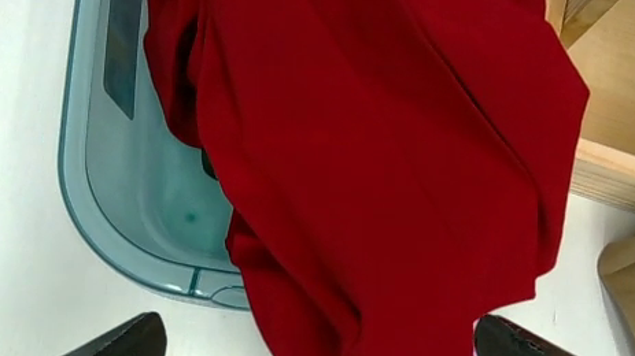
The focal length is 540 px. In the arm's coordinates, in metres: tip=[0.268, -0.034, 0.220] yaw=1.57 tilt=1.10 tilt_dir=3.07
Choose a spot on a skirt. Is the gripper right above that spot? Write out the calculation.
Skirt: at (370, 155)
Going straight down, the gripper lands at: (290, 350)
Error right in the picture ≈ 0.039 m
Error up in the picture ≈ 0.104 m
Picture right, in the arm's axes = (cos(yaw), sin(yaw)) = (cos(1.57), sin(1.57)) = (0.001, 1.000)
Picture up, in the arm's axes = (-sin(yaw), cos(yaw)) = (-1.000, 0.001)
Move = error right × picture right + error up × picture up = 0.039 × (0.001, 1.000) + 0.104 × (-1.000, 0.001) = (-0.104, 0.039) m
Goal = tip + move = (0.268, -0.034) + (-0.104, 0.039) = (0.164, 0.005) m
Distance to move = √((-0.104)² + 0.039²) = 0.111 m
Lined up (within 0.02 m)? 0.111 ≥ 0.02, so no
